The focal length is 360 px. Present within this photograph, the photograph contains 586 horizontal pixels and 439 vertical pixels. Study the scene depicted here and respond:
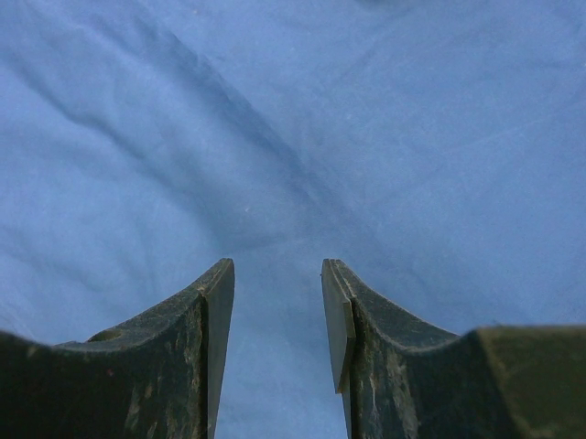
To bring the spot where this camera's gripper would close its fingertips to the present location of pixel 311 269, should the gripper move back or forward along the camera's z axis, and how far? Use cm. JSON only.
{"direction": "forward", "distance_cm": 10.8}

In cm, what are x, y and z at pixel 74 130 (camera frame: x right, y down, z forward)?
(-17.3, -7.1, 28.0)

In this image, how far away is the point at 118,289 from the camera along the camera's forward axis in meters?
0.288

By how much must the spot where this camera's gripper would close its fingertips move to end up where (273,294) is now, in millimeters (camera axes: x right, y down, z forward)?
(-9, 35, 115)

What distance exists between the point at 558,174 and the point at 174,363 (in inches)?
9.93

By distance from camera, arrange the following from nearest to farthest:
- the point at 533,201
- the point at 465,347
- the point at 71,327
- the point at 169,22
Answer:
the point at 465,347 → the point at 533,201 → the point at 169,22 → the point at 71,327

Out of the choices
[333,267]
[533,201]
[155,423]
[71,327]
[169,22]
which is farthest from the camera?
[71,327]

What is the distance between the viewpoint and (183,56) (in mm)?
261

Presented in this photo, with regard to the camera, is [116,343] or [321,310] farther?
[321,310]

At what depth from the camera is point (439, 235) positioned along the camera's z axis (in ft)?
0.789

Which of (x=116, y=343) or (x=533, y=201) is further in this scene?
(x=533, y=201)

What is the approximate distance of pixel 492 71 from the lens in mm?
227

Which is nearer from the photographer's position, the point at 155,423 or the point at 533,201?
the point at 155,423

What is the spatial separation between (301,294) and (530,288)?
15.2cm

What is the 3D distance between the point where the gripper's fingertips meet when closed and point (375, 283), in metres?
0.122

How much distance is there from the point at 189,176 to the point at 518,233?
22.9cm

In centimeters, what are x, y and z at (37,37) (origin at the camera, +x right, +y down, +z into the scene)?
(-20.1, -14.3, 27.8)

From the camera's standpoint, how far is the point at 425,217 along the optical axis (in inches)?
9.50

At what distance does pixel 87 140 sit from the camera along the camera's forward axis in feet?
0.916

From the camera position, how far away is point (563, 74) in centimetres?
22.0

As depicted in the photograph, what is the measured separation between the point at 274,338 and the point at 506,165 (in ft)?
0.655

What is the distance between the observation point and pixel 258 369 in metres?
0.273

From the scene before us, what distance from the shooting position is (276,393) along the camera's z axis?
0.891ft

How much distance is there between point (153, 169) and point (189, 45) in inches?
3.72

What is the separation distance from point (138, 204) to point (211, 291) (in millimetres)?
199

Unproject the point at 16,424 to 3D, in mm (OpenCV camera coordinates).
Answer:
(-27, 20, 35)

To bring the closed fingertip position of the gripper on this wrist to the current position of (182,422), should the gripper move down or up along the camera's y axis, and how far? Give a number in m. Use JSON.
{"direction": "down", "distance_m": 0.026}
